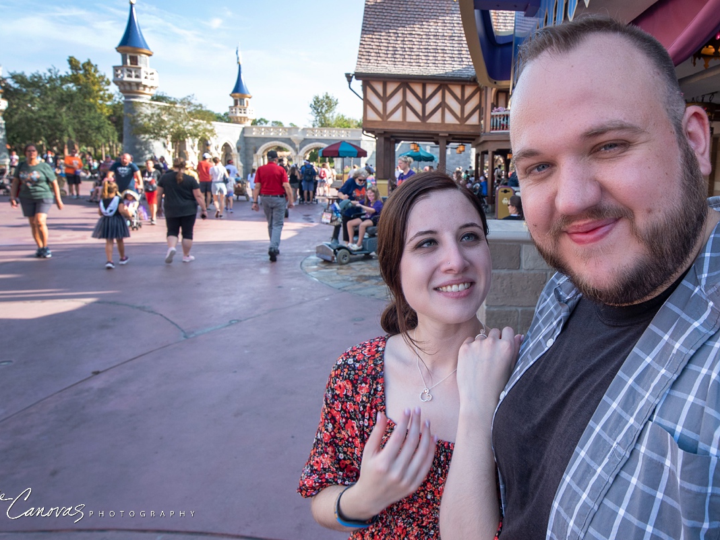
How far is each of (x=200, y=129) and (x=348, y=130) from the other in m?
17.8

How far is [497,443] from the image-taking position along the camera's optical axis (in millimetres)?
1145

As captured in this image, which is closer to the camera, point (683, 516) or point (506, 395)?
point (683, 516)

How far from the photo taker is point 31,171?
8127 mm

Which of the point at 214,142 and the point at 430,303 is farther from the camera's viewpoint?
the point at 214,142

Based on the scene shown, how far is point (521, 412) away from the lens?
110cm

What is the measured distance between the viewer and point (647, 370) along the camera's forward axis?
84 cm

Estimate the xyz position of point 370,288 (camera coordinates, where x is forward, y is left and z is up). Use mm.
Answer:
(7251, -149, -262)

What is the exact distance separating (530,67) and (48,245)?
451 inches

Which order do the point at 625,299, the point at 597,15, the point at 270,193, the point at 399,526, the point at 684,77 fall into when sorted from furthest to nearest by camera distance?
the point at 270,193
the point at 684,77
the point at 399,526
the point at 597,15
the point at 625,299

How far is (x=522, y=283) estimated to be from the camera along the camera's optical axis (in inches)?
113

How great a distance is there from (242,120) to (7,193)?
3239 centimetres

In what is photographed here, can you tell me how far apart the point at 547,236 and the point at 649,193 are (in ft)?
0.66

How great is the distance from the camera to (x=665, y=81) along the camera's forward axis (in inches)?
38.1

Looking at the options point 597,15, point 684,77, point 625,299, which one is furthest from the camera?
point 684,77

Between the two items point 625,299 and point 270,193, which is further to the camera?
point 270,193

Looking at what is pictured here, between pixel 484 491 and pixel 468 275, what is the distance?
1.94 feet

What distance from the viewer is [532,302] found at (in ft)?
9.52

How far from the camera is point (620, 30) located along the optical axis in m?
0.99

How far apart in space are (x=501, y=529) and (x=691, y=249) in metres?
0.71

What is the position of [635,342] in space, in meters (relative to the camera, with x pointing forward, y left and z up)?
(0.93, -0.50, -0.13)

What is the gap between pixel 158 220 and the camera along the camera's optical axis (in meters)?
15.4

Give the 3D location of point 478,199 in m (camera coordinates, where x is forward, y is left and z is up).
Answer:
(1.72, -0.40, 0.24)
